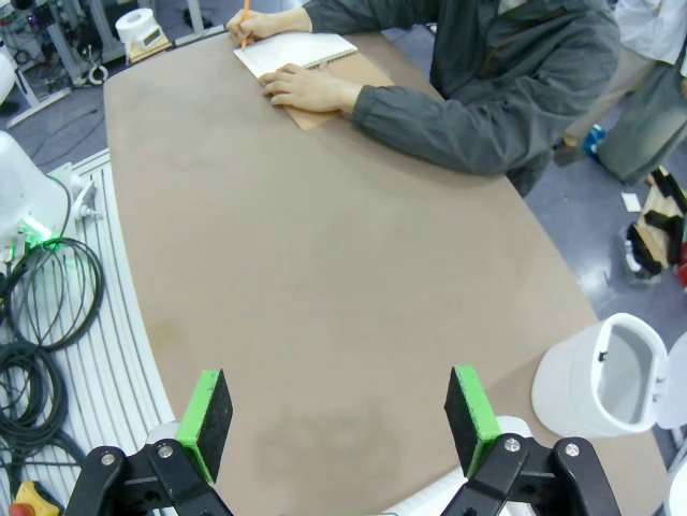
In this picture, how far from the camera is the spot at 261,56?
26.6 inches

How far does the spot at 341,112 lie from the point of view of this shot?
24.8 inches

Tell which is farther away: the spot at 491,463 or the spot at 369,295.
the spot at 369,295

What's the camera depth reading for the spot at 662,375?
13.3 inches

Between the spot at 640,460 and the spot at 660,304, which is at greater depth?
the spot at 660,304

